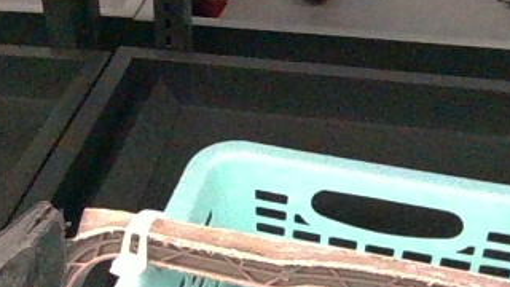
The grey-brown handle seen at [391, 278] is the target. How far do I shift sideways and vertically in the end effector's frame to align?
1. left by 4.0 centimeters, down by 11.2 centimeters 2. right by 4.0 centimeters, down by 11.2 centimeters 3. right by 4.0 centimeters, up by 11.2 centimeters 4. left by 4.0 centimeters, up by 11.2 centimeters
2.
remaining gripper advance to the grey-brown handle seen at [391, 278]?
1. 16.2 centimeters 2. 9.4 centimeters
2.
